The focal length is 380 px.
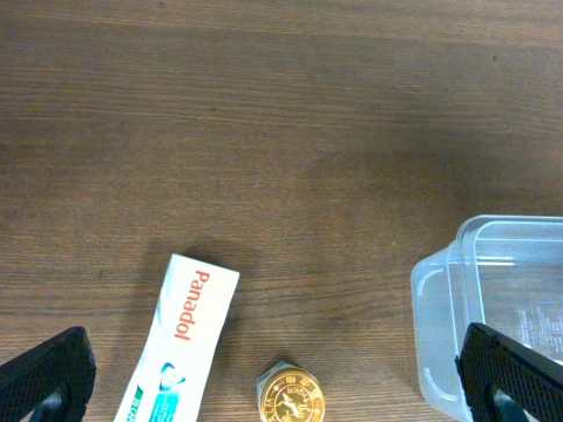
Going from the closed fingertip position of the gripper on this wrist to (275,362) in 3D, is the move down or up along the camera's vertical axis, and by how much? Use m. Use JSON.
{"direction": "down", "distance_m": 0.079}

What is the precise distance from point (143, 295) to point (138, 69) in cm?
20.6

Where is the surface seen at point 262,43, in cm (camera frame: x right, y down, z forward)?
(-1.9, -16.4, 37.3)

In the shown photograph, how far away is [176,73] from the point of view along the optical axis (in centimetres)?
35.2

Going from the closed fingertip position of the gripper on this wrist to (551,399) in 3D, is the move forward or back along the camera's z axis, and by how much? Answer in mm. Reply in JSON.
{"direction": "back", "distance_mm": 30}

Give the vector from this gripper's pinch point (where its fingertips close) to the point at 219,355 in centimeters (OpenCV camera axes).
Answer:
(-4.4, 7.2, 18.4)

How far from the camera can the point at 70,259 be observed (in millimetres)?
289

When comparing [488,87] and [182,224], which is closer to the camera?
[182,224]

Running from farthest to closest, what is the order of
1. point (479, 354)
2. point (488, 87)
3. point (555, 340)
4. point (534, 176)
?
point (488, 87)
point (534, 176)
point (555, 340)
point (479, 354)

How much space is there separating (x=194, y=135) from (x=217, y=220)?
8.1cm

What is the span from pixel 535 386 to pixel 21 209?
34.1cm

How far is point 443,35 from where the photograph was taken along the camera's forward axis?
0.40 metres

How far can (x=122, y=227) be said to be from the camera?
0.30 metres

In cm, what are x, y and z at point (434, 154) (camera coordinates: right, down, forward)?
(14.2, -5.3, 35.4)

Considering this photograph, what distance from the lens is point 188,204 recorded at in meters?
0.31

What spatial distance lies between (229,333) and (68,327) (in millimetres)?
116

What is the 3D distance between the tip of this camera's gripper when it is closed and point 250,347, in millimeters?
201

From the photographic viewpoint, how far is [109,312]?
280 millimetres

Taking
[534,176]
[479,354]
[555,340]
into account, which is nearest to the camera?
[479,354]

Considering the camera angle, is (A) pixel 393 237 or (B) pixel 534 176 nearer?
(A) pixel 393 237

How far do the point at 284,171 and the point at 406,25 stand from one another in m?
0.22

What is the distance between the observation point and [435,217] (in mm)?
333

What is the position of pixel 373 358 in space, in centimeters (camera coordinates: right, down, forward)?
(7.0, 11.2, 29.0)

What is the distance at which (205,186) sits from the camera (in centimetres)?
32.0

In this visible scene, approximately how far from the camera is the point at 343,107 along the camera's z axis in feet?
1.18

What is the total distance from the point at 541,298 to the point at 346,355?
175 mm

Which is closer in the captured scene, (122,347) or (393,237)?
(122,347)
